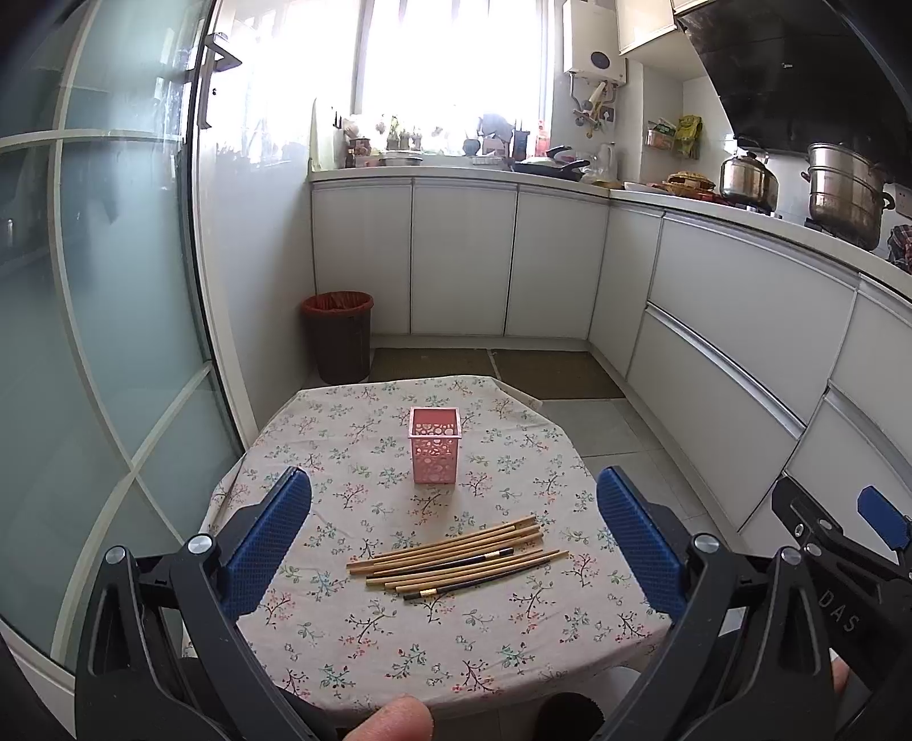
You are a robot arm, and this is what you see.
<question>Give me the width of the pink perforated holder near (435,438), please. (Unit: centimetres) Roughly is fine. Just the number.</question>
<answer>7</answer>
<question>Which one is more distant from the lens: the wooden chopstick near (520,523) or the dark waste bin near (337,317)?</question>
<answer>dark waste bin</answer>
<question>What would a ruler say the pink perforated holder near (435,438) is, lengthwise? (Unit: centimetres) Roughly is fine. Just the number.</question>
<answer>12</answer>
<question>depth from camera for the pink perforated holder near (435,438)
(Unit: centimetres) Roughly is fine. Just the number.</question>
<answer>50</answer>
